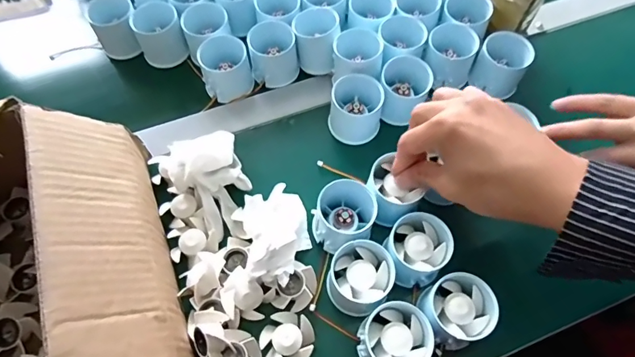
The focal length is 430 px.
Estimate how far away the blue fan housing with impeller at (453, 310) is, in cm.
35.0
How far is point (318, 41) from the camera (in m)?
0.453
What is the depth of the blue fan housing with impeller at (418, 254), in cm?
37.2
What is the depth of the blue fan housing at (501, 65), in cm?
46.7
